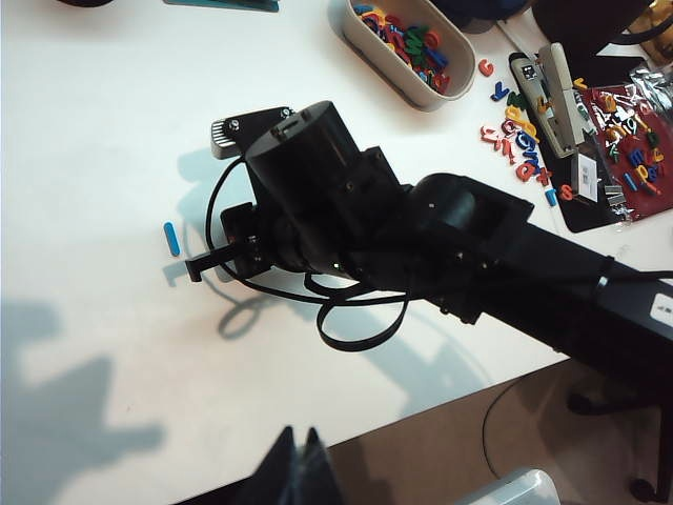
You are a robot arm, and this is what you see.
From the lens, the point at (20,53) is about 42 centimeters away.
The z-distance from the camera to the point at (74,385) is 38 centimeters.
Relative to the camera, the point at (409,75) sits at a depth of 56 centimeters.
The depth of the point at (361,224) is 27 centimeters.
